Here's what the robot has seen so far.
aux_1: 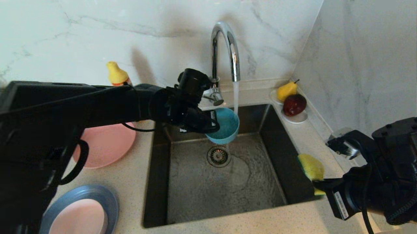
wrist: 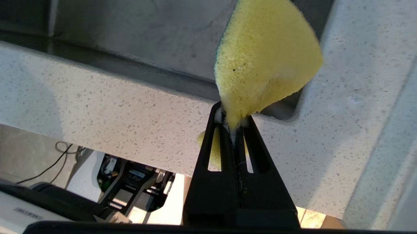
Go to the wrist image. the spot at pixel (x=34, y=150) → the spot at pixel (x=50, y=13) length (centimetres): 124.3
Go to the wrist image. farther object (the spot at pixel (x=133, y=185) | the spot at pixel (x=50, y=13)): spot at pixel (x=133, y=185)
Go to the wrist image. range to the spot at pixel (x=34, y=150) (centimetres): 130.5
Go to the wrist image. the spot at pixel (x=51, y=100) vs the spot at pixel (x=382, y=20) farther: spot at pixel (x=51, y=100)
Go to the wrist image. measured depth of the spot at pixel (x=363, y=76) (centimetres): 23.9
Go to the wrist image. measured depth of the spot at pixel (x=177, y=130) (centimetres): 26.5
